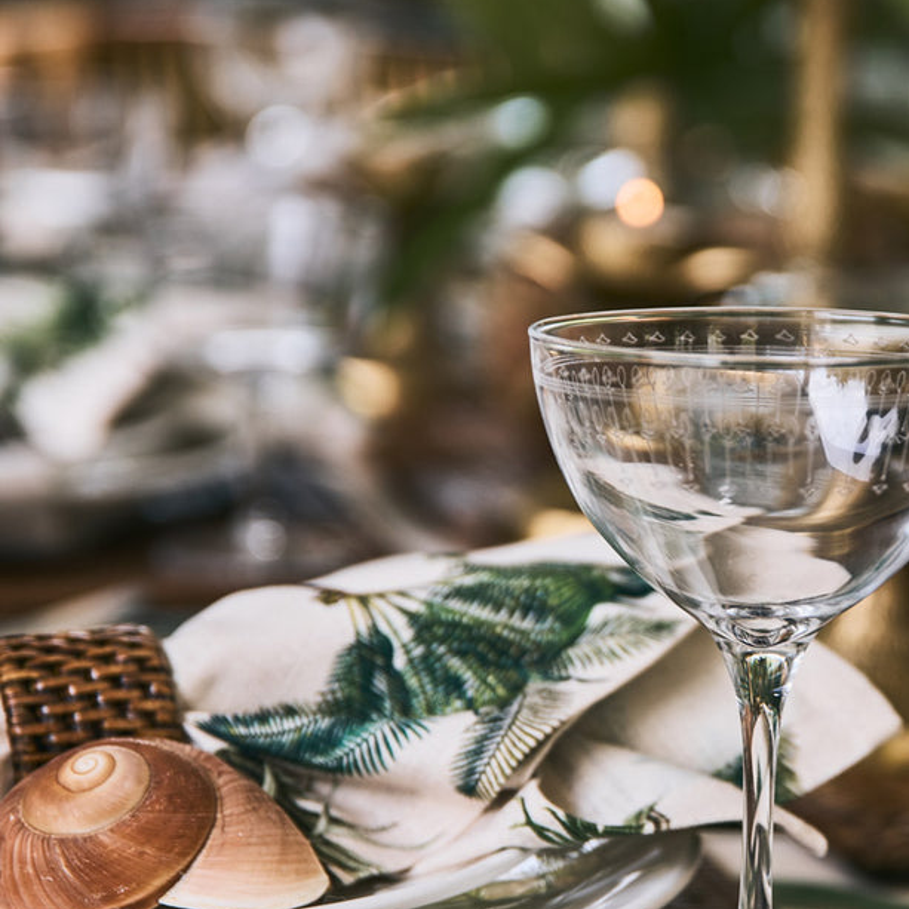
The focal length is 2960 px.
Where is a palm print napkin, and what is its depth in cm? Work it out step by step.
Position in the image: (494, 703)
Edges: (184, 691), (894, 721)
Apparent span = √((894 - 184)² + (721 - 691)²) = 711 px
Physical span ≈ 14.9 cm
Depth = focal length · physical span / apparent span = 2960 · 14.9 / 711 = 62.0 cm
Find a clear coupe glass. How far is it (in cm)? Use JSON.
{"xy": [761, 568], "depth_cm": 53.3}
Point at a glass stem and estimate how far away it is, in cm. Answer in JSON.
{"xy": [758, 831], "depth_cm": 56.2}
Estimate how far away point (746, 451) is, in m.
0.52
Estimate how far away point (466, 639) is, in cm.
62.7
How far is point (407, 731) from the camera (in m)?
0.61
